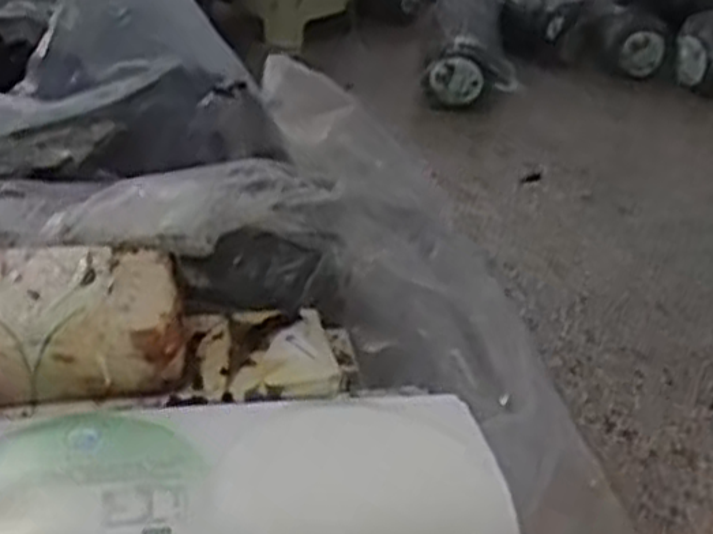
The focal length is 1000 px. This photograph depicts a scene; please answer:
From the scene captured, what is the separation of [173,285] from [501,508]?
27.1 centimetres

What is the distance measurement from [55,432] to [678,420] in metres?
1.354

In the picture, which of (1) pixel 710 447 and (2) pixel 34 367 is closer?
(2) pixel 34 367

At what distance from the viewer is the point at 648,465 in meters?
1.628

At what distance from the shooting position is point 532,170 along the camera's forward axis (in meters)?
2.552

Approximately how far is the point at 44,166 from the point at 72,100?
120 mm

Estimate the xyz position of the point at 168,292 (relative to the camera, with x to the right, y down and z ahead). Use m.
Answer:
(-0.131, 0.018, 0.691)

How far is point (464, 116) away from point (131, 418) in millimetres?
2370

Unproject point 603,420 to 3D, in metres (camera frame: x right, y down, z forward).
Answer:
(0.427, 0.265, 1.728)

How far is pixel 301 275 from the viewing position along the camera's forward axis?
2.574 ft

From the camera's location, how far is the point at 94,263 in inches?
27.65

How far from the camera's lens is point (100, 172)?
0.926 m

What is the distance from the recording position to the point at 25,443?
600 millimetres

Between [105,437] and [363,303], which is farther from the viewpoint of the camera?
[363,303]

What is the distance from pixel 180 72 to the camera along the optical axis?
85.8cm

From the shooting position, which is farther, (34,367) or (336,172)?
(336,172)

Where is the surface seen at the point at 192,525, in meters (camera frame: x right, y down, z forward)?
(-0.091, 0.144, 0.554)

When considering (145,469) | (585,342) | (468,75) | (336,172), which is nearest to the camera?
(145,469)

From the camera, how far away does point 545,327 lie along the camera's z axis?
1.931 meters

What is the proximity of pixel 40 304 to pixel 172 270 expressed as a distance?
0.331ft

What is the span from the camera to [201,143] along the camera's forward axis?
36.03 inches

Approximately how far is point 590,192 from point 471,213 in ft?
1.159

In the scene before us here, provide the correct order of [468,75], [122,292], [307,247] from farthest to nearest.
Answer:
[468,75], [307,247], [122,292]
